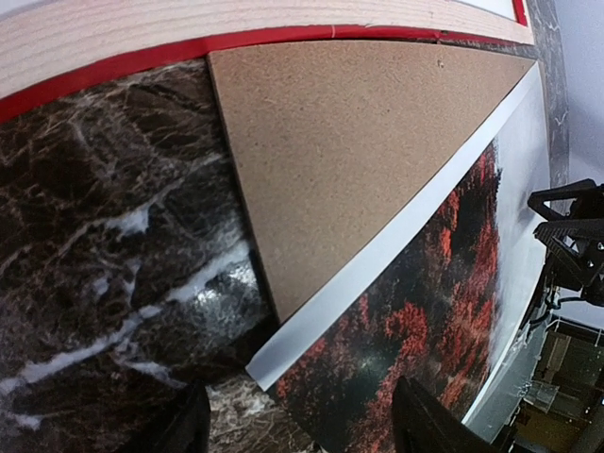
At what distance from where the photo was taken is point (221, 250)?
0.298 feet

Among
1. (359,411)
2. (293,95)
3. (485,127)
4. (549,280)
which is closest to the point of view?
(293,95)

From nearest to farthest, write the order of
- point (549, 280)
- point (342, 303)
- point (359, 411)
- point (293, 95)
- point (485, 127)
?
point (293, 95)
point (342, 303)
point (359, 411)
point (485, 127)
point (549, 280)

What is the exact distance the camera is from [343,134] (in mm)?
104

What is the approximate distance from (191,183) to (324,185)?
43mm

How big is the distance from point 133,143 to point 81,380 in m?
0.067

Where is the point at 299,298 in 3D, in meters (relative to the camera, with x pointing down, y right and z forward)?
(0.024, 0.002, 0.106)

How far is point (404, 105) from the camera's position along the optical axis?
0.396 ft

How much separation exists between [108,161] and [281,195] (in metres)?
0.049

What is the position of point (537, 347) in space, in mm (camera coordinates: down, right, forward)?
(283, 575, 578)

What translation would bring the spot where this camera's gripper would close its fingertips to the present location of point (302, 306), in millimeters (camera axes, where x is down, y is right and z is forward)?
(-28, 0, 15)

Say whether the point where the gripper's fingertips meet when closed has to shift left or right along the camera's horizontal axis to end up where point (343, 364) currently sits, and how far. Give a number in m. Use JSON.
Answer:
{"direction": "right", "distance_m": 0.019}

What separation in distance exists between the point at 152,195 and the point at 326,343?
8.2 centimetres

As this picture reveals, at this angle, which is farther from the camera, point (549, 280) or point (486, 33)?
point (549, 280)

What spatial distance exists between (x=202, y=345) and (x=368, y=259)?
0.227 feet

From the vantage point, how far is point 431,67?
0.129 m

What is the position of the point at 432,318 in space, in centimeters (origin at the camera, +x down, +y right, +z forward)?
(5.2, 7.9, 16.8)

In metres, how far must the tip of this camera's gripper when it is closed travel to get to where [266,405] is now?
0.027

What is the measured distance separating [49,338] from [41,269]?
0.019m

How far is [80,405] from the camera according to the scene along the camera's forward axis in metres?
0.071

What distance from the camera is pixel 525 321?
38.5 centimetres

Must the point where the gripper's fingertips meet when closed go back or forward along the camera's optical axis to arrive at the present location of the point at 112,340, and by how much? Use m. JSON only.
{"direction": "back", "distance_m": 0.017}

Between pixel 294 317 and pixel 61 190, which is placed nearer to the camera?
pixel 61 190

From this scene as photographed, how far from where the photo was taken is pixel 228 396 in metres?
0.101

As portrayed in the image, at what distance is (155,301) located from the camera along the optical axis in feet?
0.267

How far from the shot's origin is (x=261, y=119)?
86mm

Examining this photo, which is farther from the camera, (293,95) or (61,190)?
(293,95)
